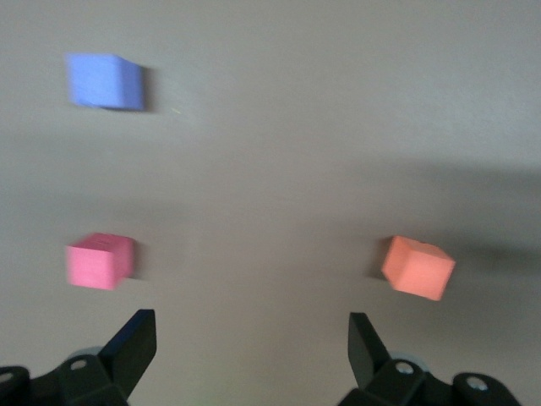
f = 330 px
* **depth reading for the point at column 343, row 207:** 47.3 cm
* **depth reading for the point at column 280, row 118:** 44.8 cm
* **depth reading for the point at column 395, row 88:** 42.9 cm
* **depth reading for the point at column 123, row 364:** 11.9 cm
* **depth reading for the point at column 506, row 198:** 45.6 cm
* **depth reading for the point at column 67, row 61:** 44.6 cm
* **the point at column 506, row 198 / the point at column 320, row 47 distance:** 33.2 cm
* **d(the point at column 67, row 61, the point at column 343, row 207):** 43.5 cm
